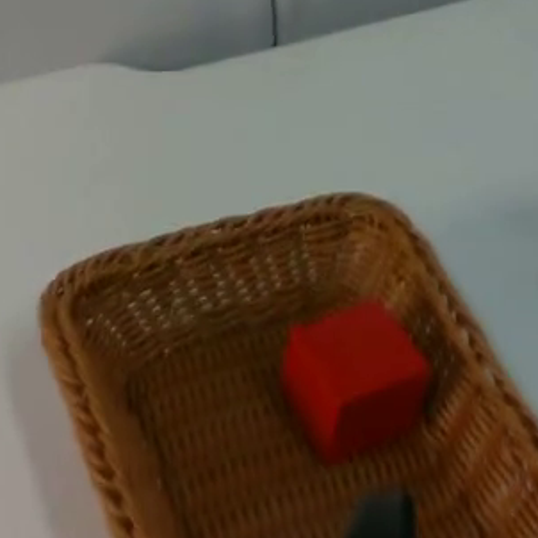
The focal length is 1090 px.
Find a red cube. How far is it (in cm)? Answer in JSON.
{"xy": [355, 374], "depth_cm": 48.7}
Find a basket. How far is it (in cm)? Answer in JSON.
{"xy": [161, 330], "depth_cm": 55.4}
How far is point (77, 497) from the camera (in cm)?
51.4
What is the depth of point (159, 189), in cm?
65.9
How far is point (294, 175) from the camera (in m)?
0.673
